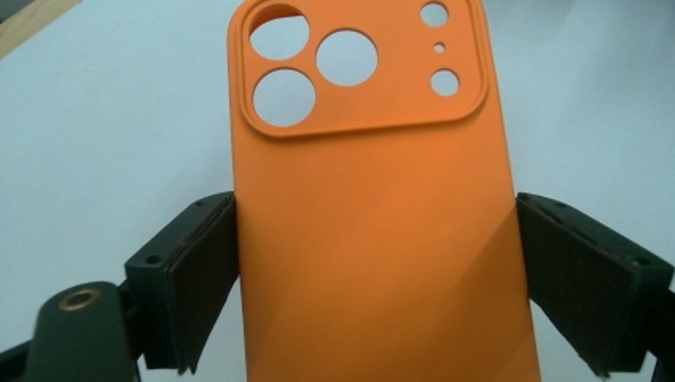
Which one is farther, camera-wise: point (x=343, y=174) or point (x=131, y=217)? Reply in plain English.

That's point (x=131, y=217).

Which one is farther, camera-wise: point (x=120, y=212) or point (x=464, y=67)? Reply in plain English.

That's point (x=120, y=212).

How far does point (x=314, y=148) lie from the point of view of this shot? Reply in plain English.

It's roughly 8.5cm from the lens.

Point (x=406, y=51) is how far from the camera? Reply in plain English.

It's roughly 8.7cm from the lens.

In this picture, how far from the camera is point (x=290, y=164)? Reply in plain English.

About 8.5cm.

